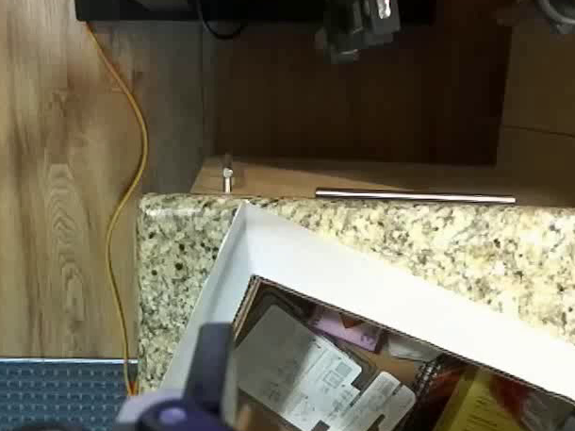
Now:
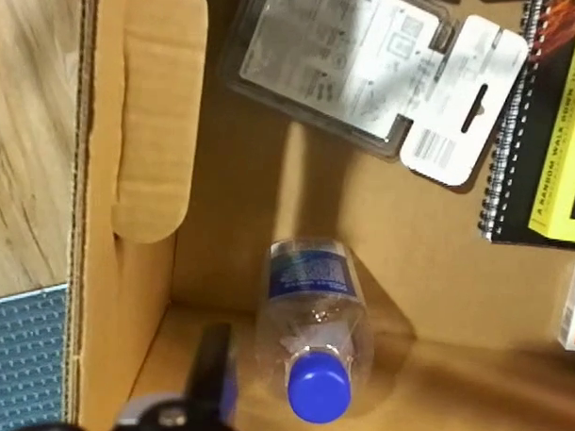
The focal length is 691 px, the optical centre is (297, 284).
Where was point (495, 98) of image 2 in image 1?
[387, 425]
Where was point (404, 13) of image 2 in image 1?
[340, 360]
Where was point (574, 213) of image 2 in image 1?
out of view
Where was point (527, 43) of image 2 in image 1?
[416, 394]
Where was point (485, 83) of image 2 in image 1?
[383, 414]
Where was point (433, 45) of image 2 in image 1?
[354, 383]
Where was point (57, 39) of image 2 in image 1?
[47, 150]
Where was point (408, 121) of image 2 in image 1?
[326, 426]
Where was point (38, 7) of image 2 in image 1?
[37, 118]
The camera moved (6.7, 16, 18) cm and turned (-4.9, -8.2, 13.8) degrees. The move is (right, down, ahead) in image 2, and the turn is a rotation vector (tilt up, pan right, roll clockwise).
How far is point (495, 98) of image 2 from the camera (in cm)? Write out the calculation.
In image 1: (387, 425)
Lens distortion: small
Without the rotation = (387, 425) rotated by (4.9, 8.2, -13.8) degrees = (513, 330)
Parallax in y = 330 − 98 = 232 px
Pixels from centre = 330 − 284 = 46 px
Depth = (focal length × move down − pixels from centre × move ahead) / parallax = (691 × 16 − 46 × 18) / 232 = (11056 − 828) / 232 = 10228 / 232 = 44.1 cm
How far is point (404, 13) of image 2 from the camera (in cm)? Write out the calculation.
In image 1: (340, 360)
Lens distortion: small
Without the rotation = (340, 360) rotated by (4.9, 8.2, -13.8) degrees = (450, 277)
Parallax in y = 277 − 13 = 264 px
Pixels from centre = 277 − 284 = -7 px
Depth = (focal length × move down − pixels from centre × move ahead) / parallax = (691 × 16 − (-7) × 18) / 264 = (11056 − (-126)) / 264 = 11182 / 264 = 42.4 cm
